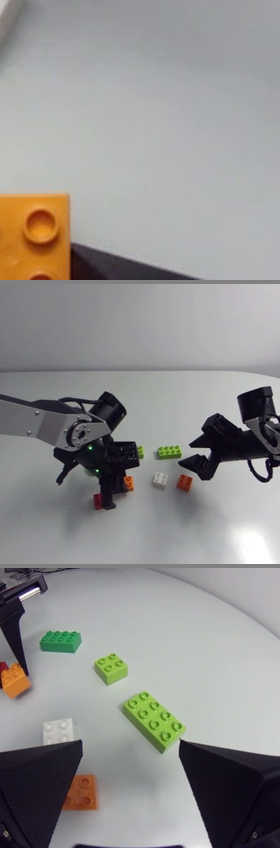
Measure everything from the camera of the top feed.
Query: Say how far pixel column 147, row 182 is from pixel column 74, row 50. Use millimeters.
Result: About 57 millimeters.
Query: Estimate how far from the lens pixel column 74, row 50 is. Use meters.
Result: About 0.15 meters.
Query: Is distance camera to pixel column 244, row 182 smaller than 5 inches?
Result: No.
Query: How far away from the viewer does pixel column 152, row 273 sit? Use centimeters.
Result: About 8 centimeters.
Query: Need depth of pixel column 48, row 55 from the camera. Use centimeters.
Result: About 15 centimeters.
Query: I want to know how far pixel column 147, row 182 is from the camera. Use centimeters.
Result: About 15 centimeters.
